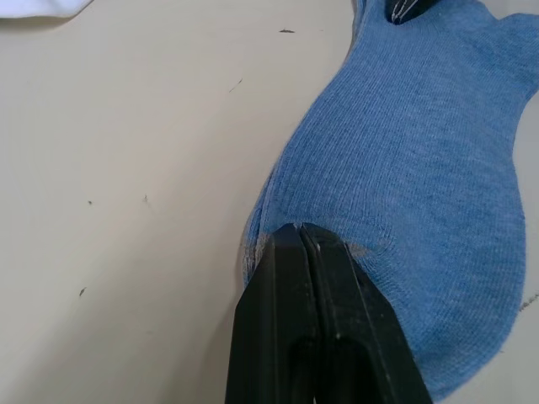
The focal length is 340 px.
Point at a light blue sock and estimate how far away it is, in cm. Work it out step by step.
Pixel: (396, 162)
Edges: (306, 116), (524, 228)
Size in pixels = sqrt((524 - 306)^2 + (228 - 116)^2) = 245 px
Real size ≈ 8.3 cm
Distance = focal length * real size / size in pixels = 340 * 8.3 / 245 = 11.5 cm
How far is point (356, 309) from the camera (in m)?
0.061
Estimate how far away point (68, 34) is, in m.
0.152
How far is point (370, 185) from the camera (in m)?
0.109
